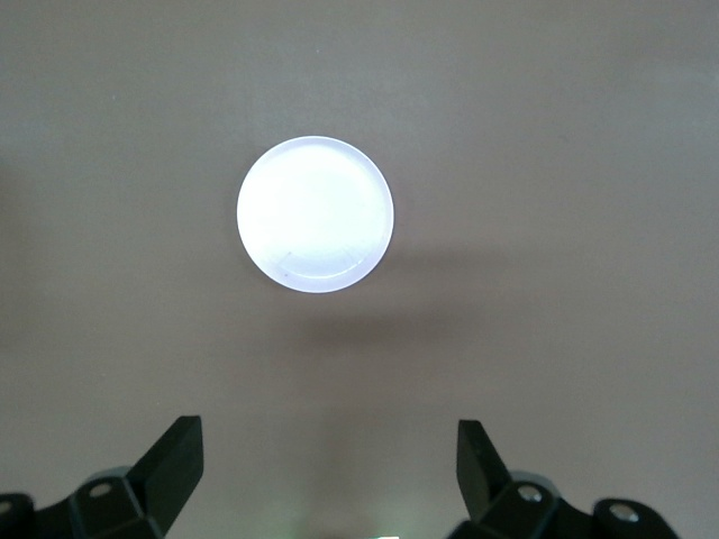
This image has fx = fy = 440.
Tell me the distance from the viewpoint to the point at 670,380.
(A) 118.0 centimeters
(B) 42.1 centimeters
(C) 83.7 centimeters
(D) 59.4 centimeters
D
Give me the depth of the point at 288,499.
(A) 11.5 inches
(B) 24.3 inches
B
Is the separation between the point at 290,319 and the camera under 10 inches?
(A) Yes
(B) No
B
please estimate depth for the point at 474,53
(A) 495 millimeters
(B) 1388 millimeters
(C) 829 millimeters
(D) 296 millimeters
A
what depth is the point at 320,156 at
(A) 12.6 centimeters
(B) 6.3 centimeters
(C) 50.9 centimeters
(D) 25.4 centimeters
C
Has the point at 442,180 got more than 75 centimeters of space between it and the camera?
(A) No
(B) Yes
A
